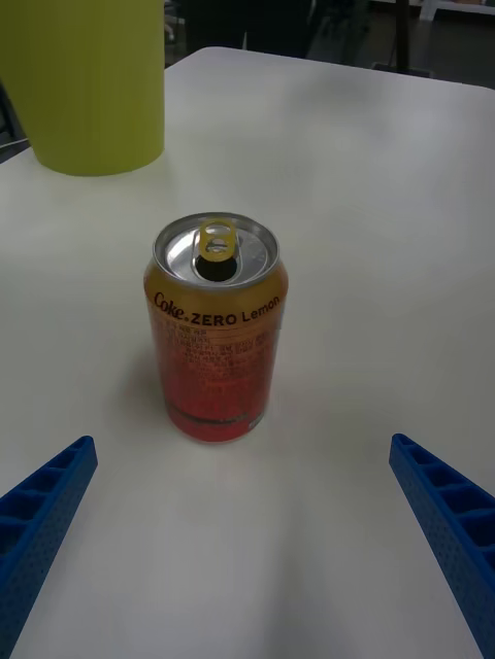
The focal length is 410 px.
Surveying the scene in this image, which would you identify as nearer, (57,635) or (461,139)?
(57,635)

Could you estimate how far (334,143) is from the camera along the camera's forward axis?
22.00 inches

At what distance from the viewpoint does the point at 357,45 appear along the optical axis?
1.178 metres

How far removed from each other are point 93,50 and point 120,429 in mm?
355

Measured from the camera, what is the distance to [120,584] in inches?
7.55

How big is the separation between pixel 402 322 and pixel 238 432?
16.8cm

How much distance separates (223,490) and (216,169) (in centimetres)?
39.1

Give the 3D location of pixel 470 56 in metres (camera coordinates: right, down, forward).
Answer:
(1.913, -2.349, 3.416)

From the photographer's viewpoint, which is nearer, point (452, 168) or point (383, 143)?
point (452, 168)

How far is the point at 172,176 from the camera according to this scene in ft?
1.554

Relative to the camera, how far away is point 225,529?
0.211m

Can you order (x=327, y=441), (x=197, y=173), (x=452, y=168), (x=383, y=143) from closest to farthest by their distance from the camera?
(x=327, y=441) < (x=197, y=173) < (x=452, y=168) < (x=383, y=143)

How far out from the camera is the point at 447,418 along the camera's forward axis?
0.861 ft

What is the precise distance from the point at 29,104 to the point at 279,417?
1.346 ft

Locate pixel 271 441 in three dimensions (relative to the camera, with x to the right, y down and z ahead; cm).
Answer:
(1.6, 6.7, 24.7)

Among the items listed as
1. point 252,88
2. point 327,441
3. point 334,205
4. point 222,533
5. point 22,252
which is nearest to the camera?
point 222,533

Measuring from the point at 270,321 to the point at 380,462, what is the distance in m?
0.124

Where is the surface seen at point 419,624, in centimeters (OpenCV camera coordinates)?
(8.0, 13.6, 18.6)

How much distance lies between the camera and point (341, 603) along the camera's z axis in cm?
19.0

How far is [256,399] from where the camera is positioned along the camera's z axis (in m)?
0.223

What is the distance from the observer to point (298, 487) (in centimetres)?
22.8

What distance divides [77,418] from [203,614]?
13.2 centimetres

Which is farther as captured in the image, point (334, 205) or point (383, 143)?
point (383, 143)
